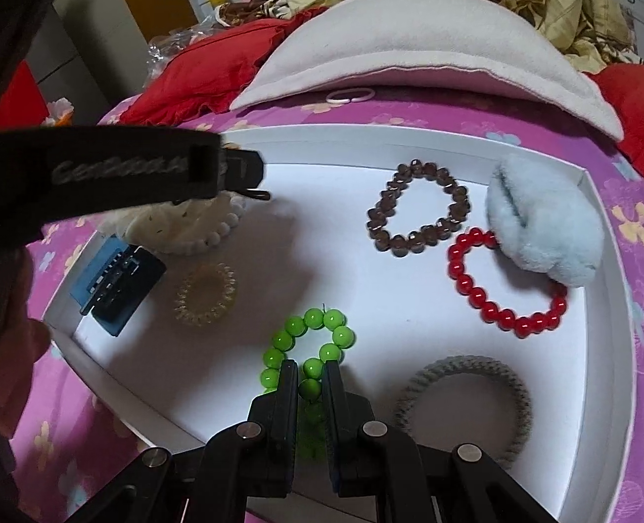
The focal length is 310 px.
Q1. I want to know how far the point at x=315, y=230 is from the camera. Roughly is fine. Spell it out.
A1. eighteen centimetres

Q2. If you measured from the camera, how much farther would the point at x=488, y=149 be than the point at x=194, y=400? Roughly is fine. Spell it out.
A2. three centimetres

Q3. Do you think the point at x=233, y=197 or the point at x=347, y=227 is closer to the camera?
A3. the point at x=347, y=227

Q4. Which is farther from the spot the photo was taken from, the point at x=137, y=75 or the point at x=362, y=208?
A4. the point at x=137, y=75

